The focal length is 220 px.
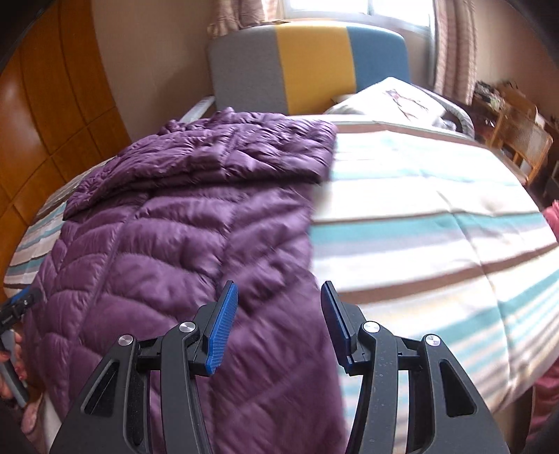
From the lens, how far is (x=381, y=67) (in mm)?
833

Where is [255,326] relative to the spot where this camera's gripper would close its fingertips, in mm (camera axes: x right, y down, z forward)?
(-19, 30, 13)

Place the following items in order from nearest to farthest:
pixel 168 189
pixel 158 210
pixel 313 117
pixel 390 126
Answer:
pixel 158 210, pixel 168 189, pixel 390 126, pixel 313 117

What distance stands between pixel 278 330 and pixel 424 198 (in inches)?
9.62

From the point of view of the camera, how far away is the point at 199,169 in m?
0.26

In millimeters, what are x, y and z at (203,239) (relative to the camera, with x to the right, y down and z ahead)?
(-74, 6, 197)

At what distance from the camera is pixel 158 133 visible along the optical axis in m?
0.41

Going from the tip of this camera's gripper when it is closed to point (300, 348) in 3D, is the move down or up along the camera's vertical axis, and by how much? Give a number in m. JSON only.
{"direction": "down", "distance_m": 0.040}

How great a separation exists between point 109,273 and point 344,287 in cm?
23.8

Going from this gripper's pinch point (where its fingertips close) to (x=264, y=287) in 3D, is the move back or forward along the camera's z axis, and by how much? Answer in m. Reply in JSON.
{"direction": "forward", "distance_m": 0.033}

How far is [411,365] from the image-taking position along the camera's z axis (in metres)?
0.06

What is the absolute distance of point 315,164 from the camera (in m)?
0.24

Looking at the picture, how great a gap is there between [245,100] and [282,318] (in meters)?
1.13

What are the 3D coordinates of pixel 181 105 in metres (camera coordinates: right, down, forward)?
(-0.722, -0.928, 1.240)

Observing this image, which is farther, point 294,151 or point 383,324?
point 294,151

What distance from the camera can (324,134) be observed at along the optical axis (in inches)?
11.54

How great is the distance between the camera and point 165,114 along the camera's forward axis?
127.7 centimetres

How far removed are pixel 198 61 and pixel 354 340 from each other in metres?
1.61

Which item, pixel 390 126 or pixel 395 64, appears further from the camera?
pixel 395 64

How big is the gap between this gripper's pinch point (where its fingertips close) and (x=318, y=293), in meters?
0.04

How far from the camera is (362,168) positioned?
0.29 metres

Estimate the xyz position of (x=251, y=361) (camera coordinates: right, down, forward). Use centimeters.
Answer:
(-1.9, 8.6, 12.4)

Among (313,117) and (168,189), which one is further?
(313,117)

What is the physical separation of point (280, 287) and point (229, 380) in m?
0.08

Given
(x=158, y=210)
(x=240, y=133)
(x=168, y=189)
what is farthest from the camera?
(x=240, y=133)

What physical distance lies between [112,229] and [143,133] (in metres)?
1.70

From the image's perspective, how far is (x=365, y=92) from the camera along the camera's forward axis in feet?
2.29
